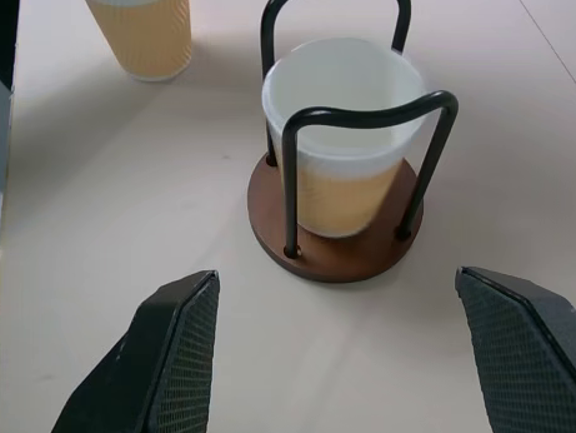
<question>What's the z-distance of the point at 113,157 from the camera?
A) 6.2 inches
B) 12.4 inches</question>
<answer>B)</answer>
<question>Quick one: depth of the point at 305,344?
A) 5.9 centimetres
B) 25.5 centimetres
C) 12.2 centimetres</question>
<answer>B)</answer>
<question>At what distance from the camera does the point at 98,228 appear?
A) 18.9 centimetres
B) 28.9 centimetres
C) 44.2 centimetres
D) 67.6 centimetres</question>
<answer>B)</answer>
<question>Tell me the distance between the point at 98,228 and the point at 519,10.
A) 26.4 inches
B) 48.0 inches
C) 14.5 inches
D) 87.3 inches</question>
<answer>C)</answer>
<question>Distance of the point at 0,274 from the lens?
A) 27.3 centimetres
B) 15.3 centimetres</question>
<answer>A)</answer>
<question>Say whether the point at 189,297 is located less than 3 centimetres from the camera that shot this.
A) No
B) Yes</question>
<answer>A)</answer>
